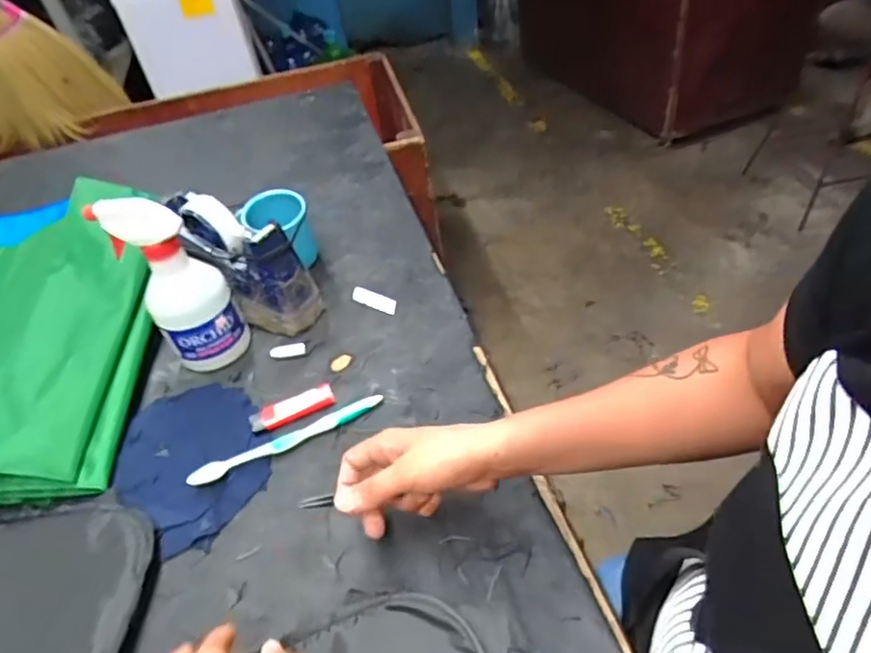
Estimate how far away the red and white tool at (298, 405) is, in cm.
55.8
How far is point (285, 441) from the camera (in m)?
0.522
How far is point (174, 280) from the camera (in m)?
0.545
